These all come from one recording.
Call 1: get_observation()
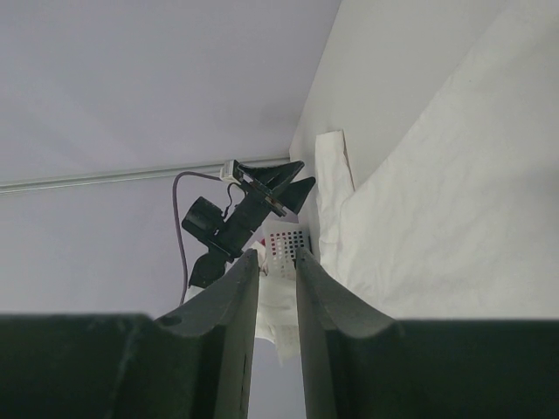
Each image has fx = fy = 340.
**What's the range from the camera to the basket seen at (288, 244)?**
around 31.0 inches

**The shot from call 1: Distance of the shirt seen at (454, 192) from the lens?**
around 9.1 inches

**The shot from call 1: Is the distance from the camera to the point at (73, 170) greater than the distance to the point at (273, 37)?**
yep

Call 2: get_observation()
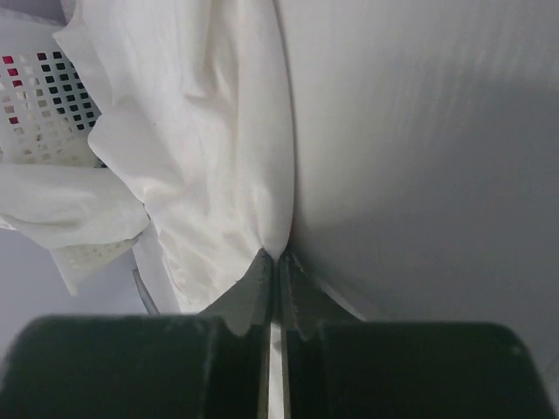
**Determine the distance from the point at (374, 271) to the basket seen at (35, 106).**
around 14.9 inches

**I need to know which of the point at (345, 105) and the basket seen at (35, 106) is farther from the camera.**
the basket seen at (35, 106)

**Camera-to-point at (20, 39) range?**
around 12.3 inches

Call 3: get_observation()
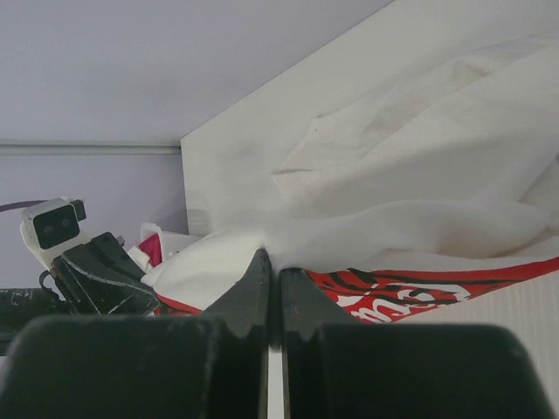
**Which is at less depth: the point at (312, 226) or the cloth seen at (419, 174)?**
the point at (312, 226)

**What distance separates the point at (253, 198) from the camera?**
around 20.9 inches

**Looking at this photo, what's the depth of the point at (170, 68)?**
around 15.6 inches

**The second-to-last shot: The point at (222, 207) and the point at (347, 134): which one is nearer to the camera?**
the point at (347, 134)

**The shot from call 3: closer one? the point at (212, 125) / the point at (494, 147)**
the point at (494, 147)

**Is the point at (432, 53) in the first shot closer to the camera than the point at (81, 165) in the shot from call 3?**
yep

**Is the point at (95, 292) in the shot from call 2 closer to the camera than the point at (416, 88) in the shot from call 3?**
nope

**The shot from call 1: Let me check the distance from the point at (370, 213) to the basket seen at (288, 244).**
around 16.2 inches

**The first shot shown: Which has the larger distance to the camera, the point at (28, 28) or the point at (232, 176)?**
the point at (232, 176)

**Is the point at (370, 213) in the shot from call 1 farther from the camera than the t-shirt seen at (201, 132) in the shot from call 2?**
yep

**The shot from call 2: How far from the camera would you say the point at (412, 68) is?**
around 2.9 inches

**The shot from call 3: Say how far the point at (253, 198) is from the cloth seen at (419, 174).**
around 11.8 inches

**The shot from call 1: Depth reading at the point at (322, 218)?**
around 24.7 inches

